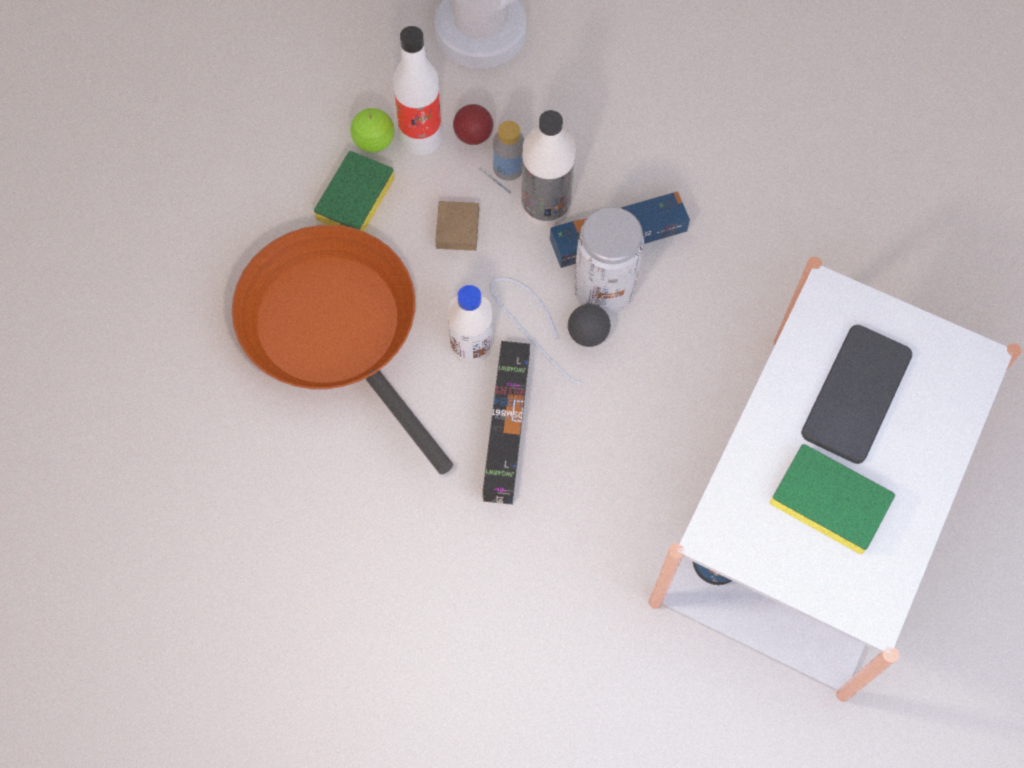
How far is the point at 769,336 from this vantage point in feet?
6.160

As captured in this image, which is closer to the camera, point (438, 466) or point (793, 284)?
point (438, 466)

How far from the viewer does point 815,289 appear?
5.430 ft

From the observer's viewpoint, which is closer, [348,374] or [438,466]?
[438,466]

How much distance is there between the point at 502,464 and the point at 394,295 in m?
0.294

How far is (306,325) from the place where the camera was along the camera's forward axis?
73.74 inches

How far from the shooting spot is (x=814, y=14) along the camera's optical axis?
208.6cm

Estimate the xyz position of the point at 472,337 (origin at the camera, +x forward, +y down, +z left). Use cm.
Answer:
(178.2, -5.9, 5.0)

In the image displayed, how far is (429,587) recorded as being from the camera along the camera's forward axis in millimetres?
1738

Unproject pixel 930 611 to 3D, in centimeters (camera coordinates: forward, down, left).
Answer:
(173.2, 28.0, -51.4)

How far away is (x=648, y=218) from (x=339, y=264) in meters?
0.423

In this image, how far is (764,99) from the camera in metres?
2.026

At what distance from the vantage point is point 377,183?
1933mm

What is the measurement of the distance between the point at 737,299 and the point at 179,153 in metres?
0.804

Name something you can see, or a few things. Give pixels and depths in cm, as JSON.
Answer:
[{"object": "jar", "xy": [608, 259], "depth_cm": 174.9}, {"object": "ball", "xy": [589, 325], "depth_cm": 182.2}]

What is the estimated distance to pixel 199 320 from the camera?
187.9 cm

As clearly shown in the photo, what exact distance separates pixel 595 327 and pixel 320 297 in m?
0.373
